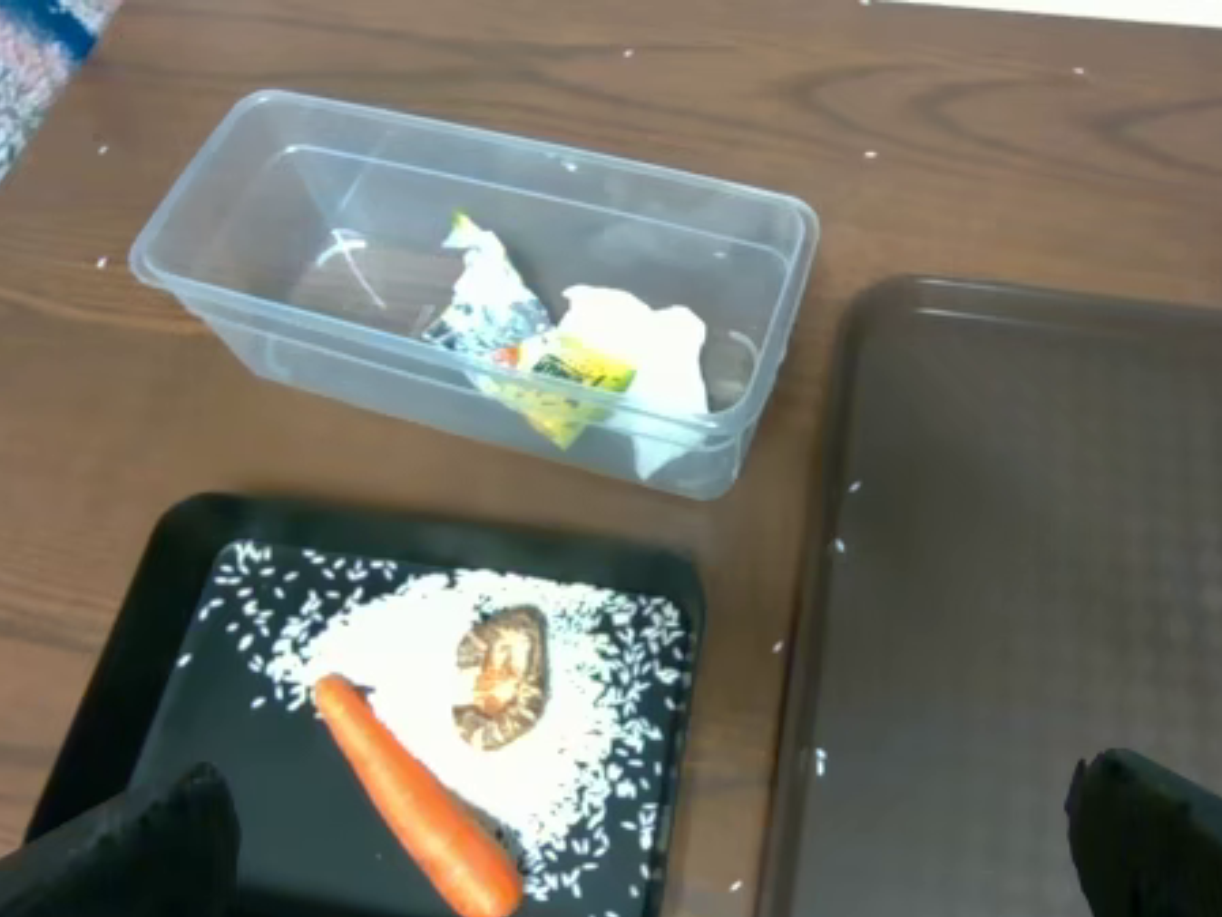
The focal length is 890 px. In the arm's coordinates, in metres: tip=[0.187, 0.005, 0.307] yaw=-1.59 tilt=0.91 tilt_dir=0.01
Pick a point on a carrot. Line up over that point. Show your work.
Carrot: pixel (464, 861)
Going straight down, the gripper lands at: (676, 890)
Offset right in the picture ≈ -0.087 m
Offset up in the picture ≈ 0.009 m
Picture right, in the arm's axes = (cos(yaw), sin(yaw)) = (cos(-1.59), sin(-1.59)) = (-0.019, -1.000)
Picture up, in the arm's axes = (-sin(yaw), cos(yaw)) = (1.000, -0.019)
Move = offset right * picture right + offset up * picture up = -0.087 * (-0.019, -1.000) + 0.009 * (1.000, -0.019) = (0.011, 0.087) m
Target = tip + move = (0.187, 0.005) + (0.011, 0.087) = (0.198, 0.092) m
Length of the move = sqrt(0.011^2 + 0.087^2) = 0.088 m
Already lined up (within 0.02 m)? 0.088 >= 0.02, so no
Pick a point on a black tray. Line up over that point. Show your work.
Black tray: pixel (336, 896)
Going straight down, the gripper lands at: (676, 890)
Offset right in the picture ≈ -0.148 m
Offset up in the picture ≈ -0.005 m
Picture right, in the arm's axes = (cos(yaw), sin(yaw)) = (cos(-1.59), sin(-1.59)) = (-0.019, -1.000)
Picture up, in the arm's axes = (-sin(yaw), cos(yaw)) = (1.000, -0.019)
Move = offset right * picture right + offset up * picture up = -0.148 * (-0.019, -1.000) + (-0.005) * (1.000, -0.019) = (-0.002, 0.148) m
Target = tip + move = (0.187, 0.005) + (-0.002, 0.148) = (0.185, 0.153) m
Length of the move = sqrt((-0.002)^2 + 0.148^2) = 0.148 m
Already lined up (within 0.02 m)? 0.148 >= 0.02, so no
